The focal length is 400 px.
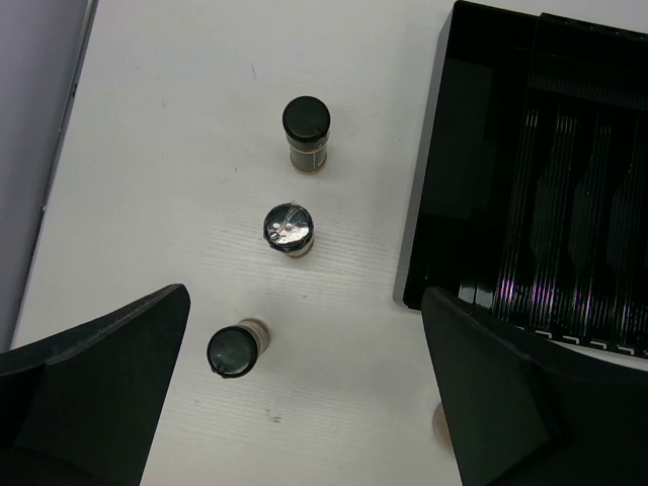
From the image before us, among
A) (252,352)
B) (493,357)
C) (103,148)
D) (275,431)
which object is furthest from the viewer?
(103,148)

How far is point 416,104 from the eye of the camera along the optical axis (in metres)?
0.447

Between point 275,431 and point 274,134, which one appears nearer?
point 275,431

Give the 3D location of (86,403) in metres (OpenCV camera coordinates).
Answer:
(-0.051, 0.033, 0.085)

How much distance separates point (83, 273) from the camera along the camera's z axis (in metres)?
0.422

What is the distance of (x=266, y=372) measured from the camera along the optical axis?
414 millimetres

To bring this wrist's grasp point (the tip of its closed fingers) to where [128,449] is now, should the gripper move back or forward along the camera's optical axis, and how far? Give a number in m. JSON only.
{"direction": "back", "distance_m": 0.046}

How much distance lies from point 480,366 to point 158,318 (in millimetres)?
94

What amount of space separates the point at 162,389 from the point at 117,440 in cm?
2.9

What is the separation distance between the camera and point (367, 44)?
1.488 ft

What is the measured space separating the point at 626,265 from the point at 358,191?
0.299m

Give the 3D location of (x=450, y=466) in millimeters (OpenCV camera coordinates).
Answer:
(135, 225, 407)

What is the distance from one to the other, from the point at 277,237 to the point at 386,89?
0.785 ft

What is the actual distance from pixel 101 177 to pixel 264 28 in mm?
250

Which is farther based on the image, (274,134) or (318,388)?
(274,134)

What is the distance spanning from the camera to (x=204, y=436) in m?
0.407

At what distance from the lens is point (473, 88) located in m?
0.443

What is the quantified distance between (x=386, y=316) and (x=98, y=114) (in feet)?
1.277

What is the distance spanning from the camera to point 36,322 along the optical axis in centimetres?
41.6

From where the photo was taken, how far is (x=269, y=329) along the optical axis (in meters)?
0.418

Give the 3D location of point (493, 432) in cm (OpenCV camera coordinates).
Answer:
(4.0, 4.3, 9.1)

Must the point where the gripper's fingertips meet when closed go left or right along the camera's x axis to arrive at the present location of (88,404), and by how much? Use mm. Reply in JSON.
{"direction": "left", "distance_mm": 45}

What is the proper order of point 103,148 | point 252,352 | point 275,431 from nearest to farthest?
point 252,352, point 275,431, point 103,148

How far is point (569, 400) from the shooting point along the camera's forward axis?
64 millimetres

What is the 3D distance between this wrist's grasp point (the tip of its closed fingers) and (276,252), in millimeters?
281

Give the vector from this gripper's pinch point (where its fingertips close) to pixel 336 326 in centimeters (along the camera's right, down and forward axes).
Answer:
(2.3, 6.5, 27.0)
